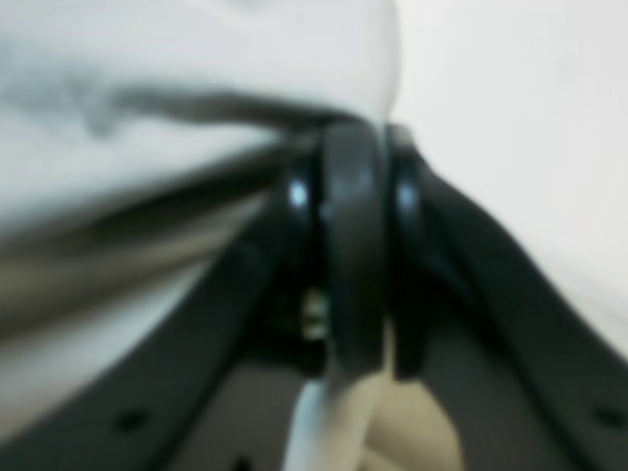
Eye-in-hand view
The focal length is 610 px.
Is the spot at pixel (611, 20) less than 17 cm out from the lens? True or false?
false
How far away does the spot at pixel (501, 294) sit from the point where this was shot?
about 7.5 cm
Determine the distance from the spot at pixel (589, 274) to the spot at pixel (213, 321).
about 21.1 cm
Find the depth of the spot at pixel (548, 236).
about 24.3 cm
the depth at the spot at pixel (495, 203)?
about 24.2 cm
